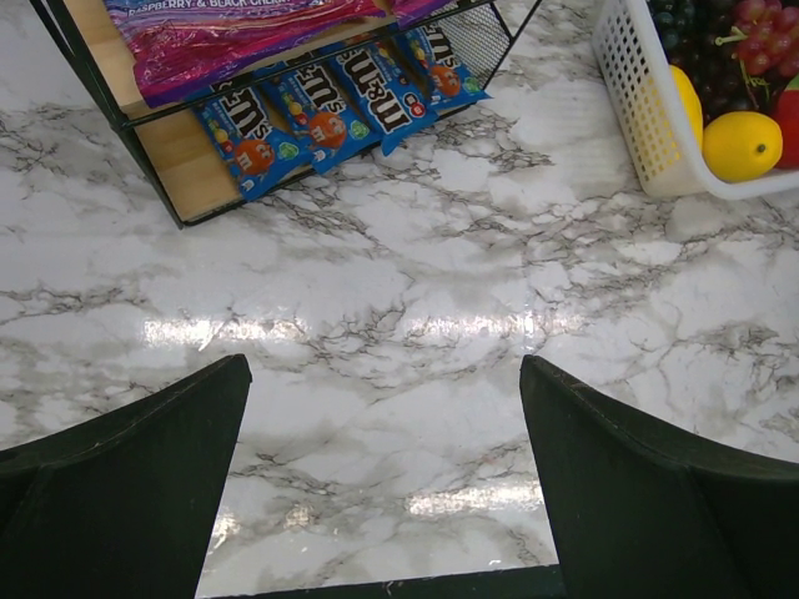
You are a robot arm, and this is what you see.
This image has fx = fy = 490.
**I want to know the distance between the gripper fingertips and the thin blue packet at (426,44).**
0.376 m

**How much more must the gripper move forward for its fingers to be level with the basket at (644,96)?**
0.361 m

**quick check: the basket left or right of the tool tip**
Right

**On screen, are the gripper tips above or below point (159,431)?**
Above

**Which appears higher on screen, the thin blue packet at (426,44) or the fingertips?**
The thin blue packet at (426,44)

